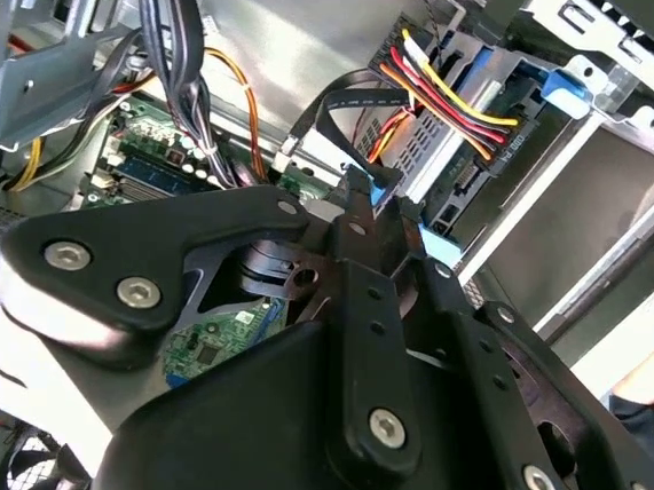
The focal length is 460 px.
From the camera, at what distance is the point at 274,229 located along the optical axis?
0.337ft

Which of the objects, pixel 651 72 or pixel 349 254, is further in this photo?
pixel 651 72

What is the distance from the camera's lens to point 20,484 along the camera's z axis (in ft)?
0.973

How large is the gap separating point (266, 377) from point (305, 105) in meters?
0.264

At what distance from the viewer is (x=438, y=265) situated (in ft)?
0.414

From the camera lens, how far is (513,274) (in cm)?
26.3

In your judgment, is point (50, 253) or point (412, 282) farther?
point (412, 282)

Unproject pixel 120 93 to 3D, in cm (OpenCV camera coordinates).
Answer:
(-11.9, -8.8, 26.2)

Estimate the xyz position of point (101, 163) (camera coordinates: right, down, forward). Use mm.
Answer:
(-144, -52, 291)

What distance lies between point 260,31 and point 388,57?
5.68 inches

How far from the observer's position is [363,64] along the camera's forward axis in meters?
0.297

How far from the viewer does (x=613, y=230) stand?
207 millimetres

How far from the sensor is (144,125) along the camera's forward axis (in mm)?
296

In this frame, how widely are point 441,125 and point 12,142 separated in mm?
168

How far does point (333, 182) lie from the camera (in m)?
0.332

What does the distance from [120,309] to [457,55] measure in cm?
20.1

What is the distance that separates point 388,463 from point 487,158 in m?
0.133

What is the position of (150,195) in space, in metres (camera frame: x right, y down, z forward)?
(-0.118, -0.033, 0.307)

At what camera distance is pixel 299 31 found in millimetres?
286

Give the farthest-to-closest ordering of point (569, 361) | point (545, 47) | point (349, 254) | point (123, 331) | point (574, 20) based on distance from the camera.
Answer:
1. point (569, 361)
2. point (545, 47)
3. point (574, 20)
4. point (349, 254)
5. point (123, 331)

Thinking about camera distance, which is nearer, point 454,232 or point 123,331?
point 123,331

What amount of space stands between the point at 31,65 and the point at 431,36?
0.479 ft

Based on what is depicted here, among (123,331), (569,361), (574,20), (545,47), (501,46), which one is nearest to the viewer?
(123,331)
